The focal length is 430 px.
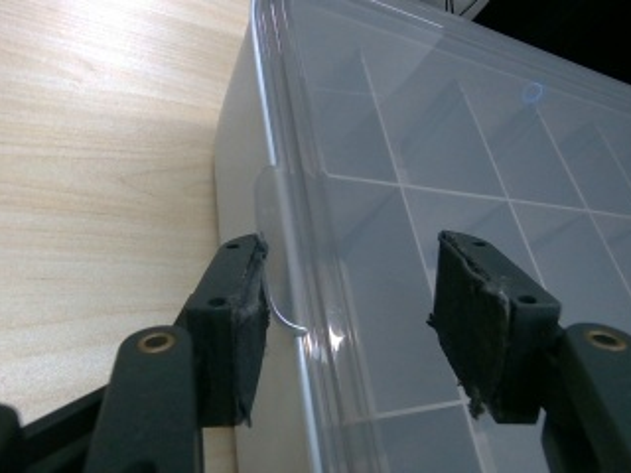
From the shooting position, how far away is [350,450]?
7.7 centimetres

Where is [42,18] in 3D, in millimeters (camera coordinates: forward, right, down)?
(198, -127, -101)

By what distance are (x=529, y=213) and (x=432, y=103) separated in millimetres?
72

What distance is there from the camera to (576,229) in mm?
221

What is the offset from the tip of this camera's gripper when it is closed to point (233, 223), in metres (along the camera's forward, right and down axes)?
(0.051, -0.042, -0.012)

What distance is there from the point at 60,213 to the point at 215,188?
0.204 feet

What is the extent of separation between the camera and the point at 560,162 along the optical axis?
23.3 centimetres

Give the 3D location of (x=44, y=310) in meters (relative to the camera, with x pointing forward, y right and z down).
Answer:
(0.145, -0.092, 0.025)

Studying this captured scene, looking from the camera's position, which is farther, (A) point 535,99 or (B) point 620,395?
(A) point 535,99

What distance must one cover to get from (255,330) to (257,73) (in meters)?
0.07

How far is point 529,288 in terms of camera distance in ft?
0.24

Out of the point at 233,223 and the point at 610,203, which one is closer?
the point at 233,223

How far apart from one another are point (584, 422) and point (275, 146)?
0.08m

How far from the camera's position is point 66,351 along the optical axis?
0.467 feet

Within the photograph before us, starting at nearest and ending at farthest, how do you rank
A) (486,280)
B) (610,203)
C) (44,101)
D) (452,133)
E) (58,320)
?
(486,280)
(58,320)
(44,101)
(452,133)
(610,203)

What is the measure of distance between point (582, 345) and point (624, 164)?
0.25m

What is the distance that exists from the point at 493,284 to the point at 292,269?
0.04m

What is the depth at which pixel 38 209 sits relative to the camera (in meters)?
0.16

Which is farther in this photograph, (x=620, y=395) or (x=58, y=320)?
(x=58, y=320)

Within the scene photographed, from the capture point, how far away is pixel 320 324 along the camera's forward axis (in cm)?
8.2

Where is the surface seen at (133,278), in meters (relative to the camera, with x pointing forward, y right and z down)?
(0.163, -0.069, 0.016)

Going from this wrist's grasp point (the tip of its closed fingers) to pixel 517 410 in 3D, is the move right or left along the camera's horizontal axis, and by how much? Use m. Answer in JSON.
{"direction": "right", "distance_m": 0.026}

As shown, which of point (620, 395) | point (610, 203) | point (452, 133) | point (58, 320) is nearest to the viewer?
point (620, 395)

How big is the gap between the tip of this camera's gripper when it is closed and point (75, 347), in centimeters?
10.1

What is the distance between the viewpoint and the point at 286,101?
114mm

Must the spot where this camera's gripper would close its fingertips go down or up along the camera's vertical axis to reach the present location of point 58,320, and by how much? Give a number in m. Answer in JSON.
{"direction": "down", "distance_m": 0.021}

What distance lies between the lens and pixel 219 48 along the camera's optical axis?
0.794ft
